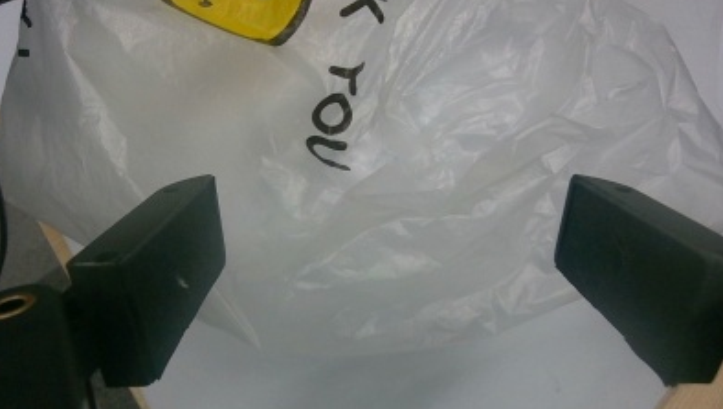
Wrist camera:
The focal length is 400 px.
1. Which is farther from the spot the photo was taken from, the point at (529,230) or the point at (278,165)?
The point at (278,165), I'd say.
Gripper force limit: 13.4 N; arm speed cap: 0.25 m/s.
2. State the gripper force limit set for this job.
13.4 N
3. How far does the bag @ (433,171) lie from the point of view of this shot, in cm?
I'd estimate 21.4 cm.
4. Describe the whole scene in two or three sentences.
A wrinkled, see-through plastic bag is spread over a white surface, with black letters including "YOU" and part of a yellow shape with a dark outline near the top. Two dark gripper fingers reach in from the left and right sides. Bits of light wood-coloured edging show near the lower corners.
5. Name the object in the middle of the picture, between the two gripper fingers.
It is a translucent plastic bag.
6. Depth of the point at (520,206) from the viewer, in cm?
Estimated at 14.8 cm.
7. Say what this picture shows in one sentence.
A crumpled, translucent plastic bag with black lettering and a yellow printed shape lies on a white surface between two dark gripper fingers.
